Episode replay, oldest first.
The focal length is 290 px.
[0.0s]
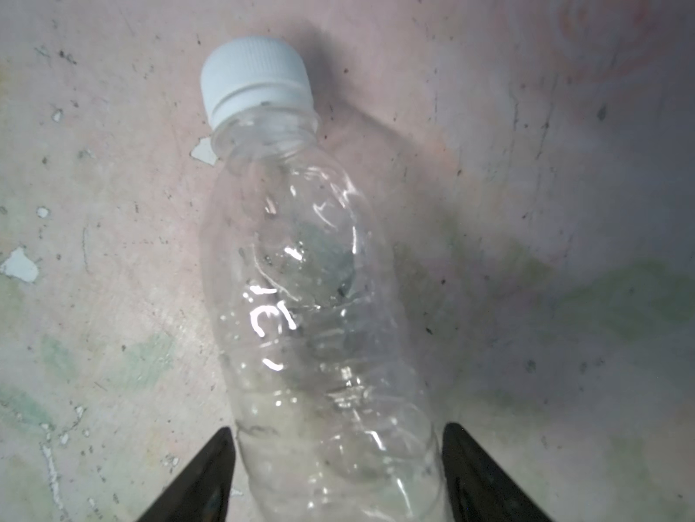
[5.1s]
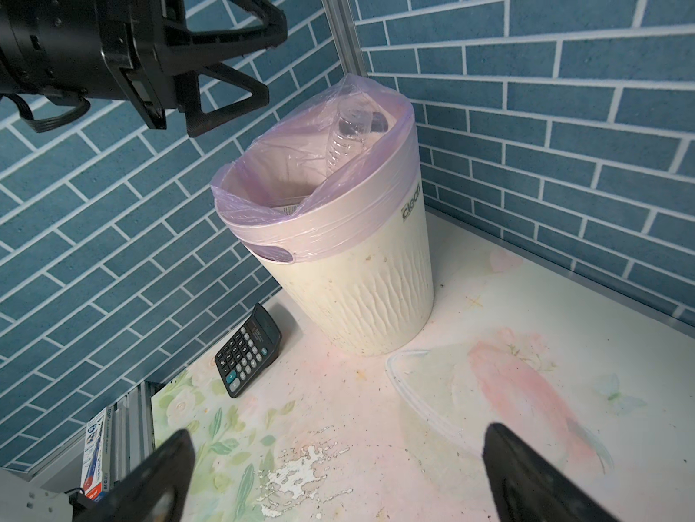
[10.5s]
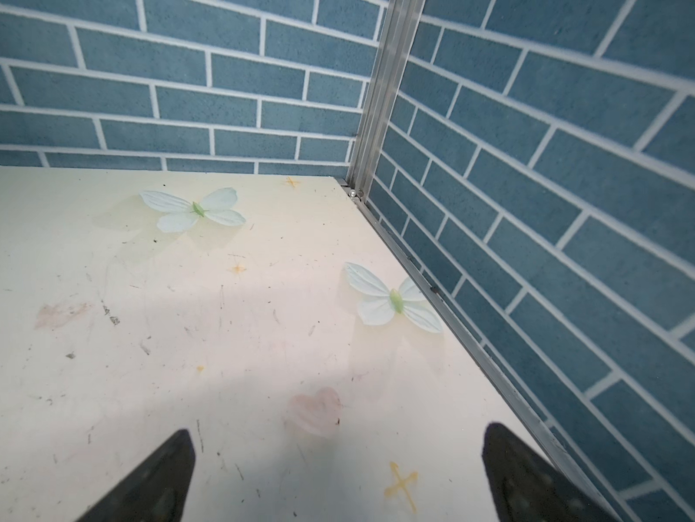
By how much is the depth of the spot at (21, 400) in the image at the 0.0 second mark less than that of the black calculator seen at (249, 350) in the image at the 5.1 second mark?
43.7 cm.

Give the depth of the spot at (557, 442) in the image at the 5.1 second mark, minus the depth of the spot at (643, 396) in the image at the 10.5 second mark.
10.9 cm.

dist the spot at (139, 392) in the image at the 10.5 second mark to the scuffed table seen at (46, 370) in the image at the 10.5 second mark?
Approximately 5.9 cm.

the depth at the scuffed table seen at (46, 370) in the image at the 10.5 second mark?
Approximately 17.4 cm.

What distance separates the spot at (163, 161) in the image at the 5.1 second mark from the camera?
Approximately 49.2 cm.

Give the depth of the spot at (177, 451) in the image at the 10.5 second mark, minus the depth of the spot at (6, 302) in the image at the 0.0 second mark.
-3.9 cm.

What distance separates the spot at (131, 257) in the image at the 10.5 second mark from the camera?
Approximately 25.9 cm.

